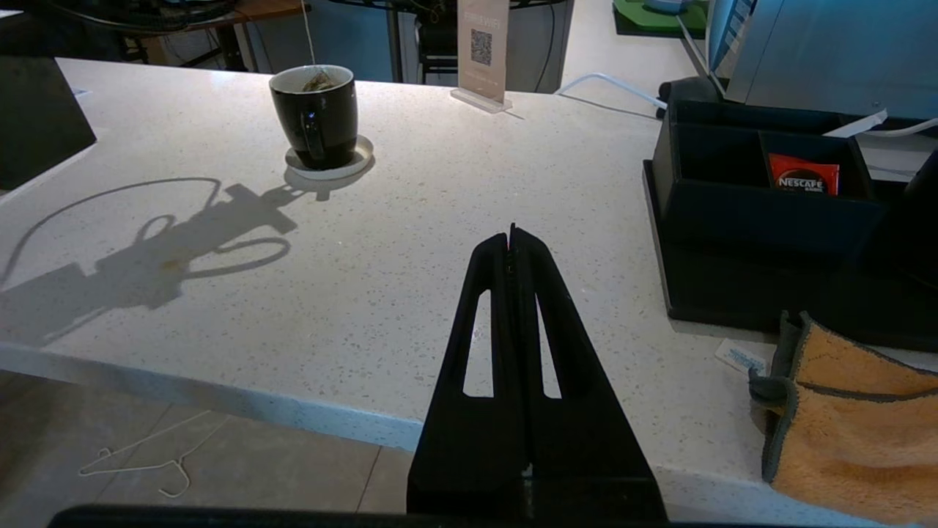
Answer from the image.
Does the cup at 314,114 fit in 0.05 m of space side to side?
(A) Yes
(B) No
B
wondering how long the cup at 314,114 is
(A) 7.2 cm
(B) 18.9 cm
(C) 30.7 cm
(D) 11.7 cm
D
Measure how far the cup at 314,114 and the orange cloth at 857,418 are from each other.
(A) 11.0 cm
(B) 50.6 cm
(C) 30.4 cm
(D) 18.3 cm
B
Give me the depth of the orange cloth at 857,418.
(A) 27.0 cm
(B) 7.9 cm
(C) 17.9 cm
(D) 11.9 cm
A
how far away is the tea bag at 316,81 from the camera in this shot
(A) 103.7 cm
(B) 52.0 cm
B
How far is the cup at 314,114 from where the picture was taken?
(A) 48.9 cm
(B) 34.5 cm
A
